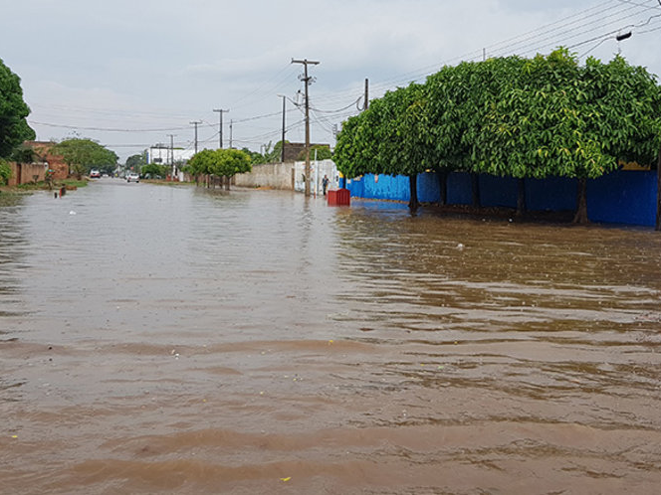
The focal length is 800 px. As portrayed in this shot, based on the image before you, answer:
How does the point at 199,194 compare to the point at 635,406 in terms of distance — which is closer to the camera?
the point at 635,406

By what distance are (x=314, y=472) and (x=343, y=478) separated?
152 mm

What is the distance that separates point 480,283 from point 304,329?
12.5 ft

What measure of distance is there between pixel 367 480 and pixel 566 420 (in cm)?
143

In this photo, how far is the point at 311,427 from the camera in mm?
4372

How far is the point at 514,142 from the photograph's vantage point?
74.5ft

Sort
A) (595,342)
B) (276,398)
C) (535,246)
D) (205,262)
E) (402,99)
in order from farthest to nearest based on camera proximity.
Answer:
(402,99) → (535,246) → (205,262) → (595,342) → (276,398)

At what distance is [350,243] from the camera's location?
53.4 feet

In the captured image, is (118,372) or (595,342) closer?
(118,372)

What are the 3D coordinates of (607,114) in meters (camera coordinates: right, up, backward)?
(7.77, 3.72, -22.14)

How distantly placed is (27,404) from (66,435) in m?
0.64

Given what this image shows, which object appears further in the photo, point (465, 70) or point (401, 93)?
point (401, 93)

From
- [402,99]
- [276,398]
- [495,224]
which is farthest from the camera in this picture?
[402,99]

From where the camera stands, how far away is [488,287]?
974cm

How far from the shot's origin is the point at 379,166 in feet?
110

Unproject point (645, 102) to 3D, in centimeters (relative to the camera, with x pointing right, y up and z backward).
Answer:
(906, 416, -2267)

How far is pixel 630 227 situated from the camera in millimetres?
23270

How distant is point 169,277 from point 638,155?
1757 cm

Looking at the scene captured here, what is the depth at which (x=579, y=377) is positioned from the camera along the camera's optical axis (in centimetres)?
545

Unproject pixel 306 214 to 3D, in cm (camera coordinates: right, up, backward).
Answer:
(-87, 121, -2911)

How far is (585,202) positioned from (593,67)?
4.30 metres

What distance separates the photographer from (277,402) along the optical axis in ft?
15.8

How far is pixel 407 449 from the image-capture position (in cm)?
406
